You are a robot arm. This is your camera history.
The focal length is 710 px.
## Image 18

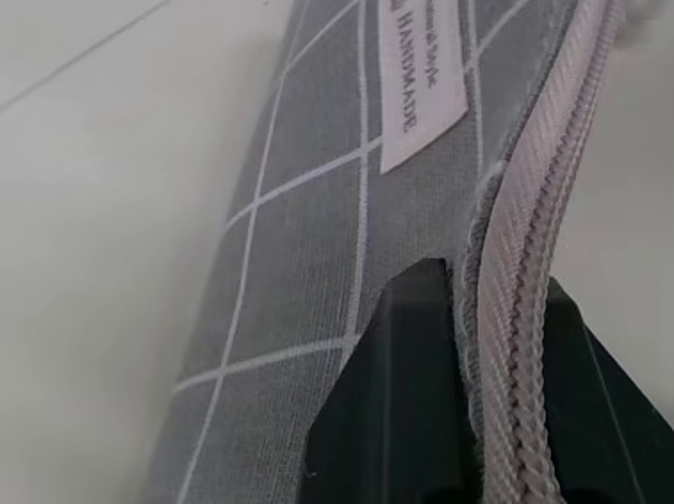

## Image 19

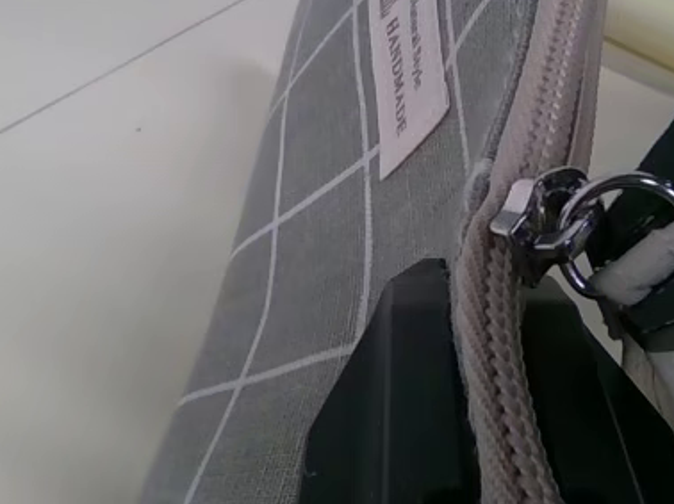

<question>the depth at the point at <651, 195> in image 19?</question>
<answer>73 millimeters</answer>
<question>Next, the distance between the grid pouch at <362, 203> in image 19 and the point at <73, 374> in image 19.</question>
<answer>84 millimeters</answer>
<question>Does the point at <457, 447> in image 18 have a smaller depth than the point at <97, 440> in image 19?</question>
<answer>yes</answer>
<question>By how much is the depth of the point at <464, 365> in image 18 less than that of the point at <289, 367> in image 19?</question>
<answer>57 millimeters</answer>
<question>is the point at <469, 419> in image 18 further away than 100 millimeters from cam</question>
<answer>no</answer>
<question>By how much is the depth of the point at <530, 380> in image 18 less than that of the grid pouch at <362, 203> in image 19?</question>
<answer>63 millimeters</answer>
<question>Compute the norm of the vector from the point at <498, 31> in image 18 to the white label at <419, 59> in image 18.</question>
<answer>22 millimeters</answer>
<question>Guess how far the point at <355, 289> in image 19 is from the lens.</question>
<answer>118 millimeters</answer>
